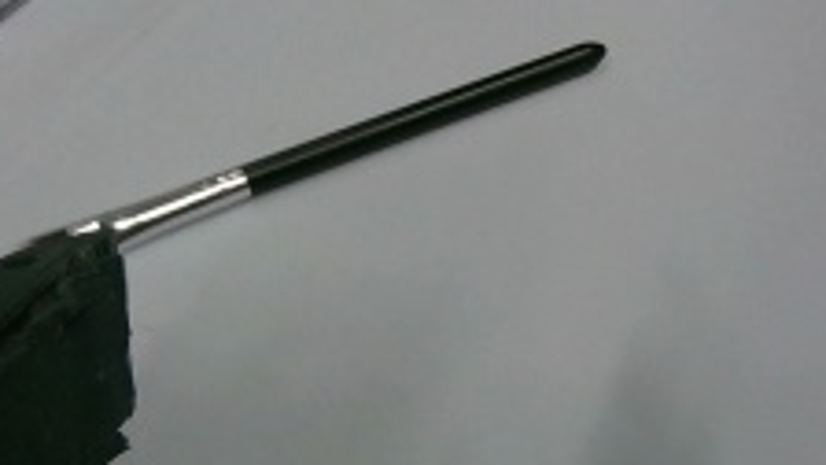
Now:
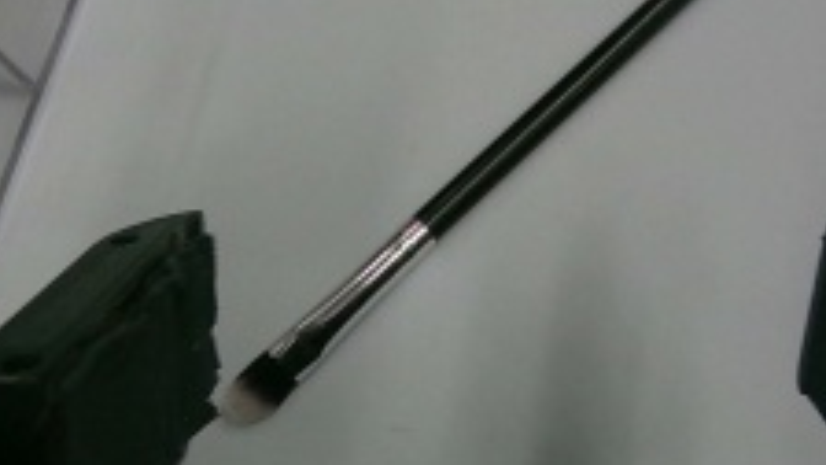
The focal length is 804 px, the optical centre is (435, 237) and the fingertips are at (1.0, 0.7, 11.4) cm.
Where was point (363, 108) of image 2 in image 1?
[247, 89]
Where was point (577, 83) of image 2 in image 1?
[422, 109]
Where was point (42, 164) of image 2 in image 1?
out of view
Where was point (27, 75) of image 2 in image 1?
out of view
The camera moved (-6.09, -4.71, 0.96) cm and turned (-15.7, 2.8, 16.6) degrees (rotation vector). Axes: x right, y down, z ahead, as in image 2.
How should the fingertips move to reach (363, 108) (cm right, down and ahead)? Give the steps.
Same point in image 1: (247, 89)
Lens distortion: small
With the camera's turn undone = (247, 89) rotated by (15.7, -2.8, -16.6) degrees = (116, -83)
Disparity in x = 116 - 363 = -247 px
Pixels from centre = 116 - 435 = -319 px
Depth = (focal length * move right - pixels from centre * move ahead) / disparity = (804 * (-6.09) - (-319) * 0.96) / (-247) = (-4896.36 - (-306.24)) / (-247) = -4590.12 / (-247) = 18.6 cm
Right of the camera = (x - centre x) * depth / focal length = (363 - 435) * 18.6 / 804 = -1.7 cm
Down from the camera = (y - centre y) * depth / focal length = (108 - 237) * 18.6 / 804 = -3.0 cm
Offset = (right, down, depth) - fingertips = (-1.7, -3.0, 18.6) - (1.0, 0.7, 11.4) = (-2.7, -3.7, 7.2) cm
Between the fingers? no
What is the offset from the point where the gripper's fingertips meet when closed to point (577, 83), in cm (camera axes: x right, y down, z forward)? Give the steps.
Same point in image 1: (422, 109)
Lens distortion: small
With the camera's turn undone = (422, 109) rotated by (15.7, -2.8, -16.6) degrees = (307, -115)
Disparity in x = 307 - 577 = -270 px
Pixels from centre = 307 - 435 = -128 px
Depth = (focal length * move right - pixels from centre * move ahead) / disparity = (804 * (-6.09) - (-128) * 0.96) / (-270) = (-4896.36 - (-122.88)) / (-270) = -4773.48 / (-270) = 17.7 cm
Right of the camera = (x - centre x) * depth / focal length = (577 - 435) * 17.7 / 804 = 3.1 cm
Down from the camera = (y - centre y) * depth / focal length = (83 - 237) * 17.7 / 804 = -3.4 cm
Offset = (right, down, depth) - fingertips = (3.1, -3.4, 17.7) - (1.0, 0.7, 11.4) = (2.1, -4.1, 6.3) cm
Between the fingers? no
